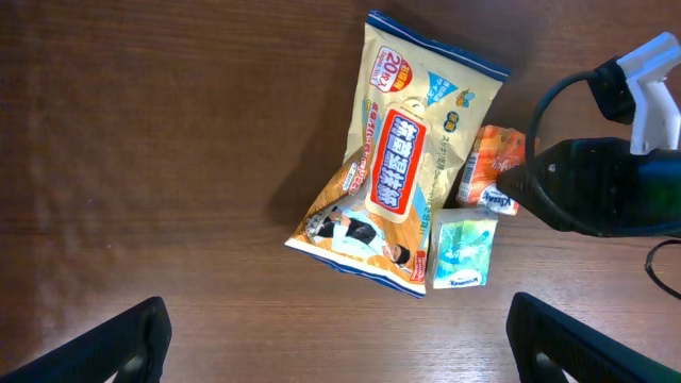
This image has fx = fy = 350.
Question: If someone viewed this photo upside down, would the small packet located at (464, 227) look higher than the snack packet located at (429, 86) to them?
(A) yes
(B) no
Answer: A

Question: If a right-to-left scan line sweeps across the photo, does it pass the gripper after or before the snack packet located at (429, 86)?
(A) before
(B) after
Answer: B

